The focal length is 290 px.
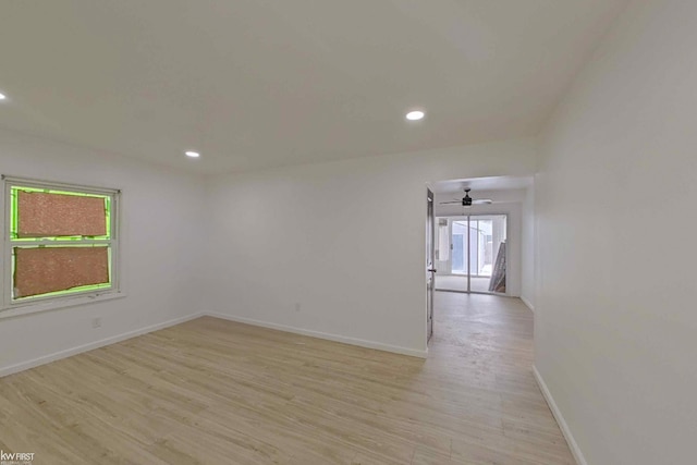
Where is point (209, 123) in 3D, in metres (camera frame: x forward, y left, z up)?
(2.73, 1.30, 1.02)

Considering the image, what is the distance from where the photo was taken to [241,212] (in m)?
4.80

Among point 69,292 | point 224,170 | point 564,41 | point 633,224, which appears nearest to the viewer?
point 633,224

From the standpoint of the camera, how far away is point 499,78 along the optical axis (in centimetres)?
194

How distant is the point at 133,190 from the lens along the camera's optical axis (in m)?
4.07

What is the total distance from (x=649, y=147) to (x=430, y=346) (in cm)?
317

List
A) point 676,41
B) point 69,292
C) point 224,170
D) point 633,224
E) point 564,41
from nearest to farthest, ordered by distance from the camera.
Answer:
point 676,41, point 633,224, point 564,41, point 69,292, point 224,170

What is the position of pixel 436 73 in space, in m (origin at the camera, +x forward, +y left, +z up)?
(1.87, -0.56, 1.02)

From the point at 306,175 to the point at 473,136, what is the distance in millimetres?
2275

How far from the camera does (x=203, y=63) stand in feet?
5.82

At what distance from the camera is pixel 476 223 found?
29.4 feet

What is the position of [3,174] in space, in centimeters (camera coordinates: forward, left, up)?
(296, 351, 59)

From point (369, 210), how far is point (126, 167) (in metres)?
3.37

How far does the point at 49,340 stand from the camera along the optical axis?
3291mm

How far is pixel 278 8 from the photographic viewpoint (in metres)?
1.35

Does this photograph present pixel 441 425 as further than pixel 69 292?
No

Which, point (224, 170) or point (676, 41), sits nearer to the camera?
point (676, 41)

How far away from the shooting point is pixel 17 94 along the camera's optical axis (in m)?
2.18

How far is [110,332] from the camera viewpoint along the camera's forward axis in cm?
383

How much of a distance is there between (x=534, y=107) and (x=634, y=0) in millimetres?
1129

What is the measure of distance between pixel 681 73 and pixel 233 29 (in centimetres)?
185

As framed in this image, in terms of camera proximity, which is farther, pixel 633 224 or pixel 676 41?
pixel 633 224

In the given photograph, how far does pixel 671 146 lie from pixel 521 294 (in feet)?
20.9
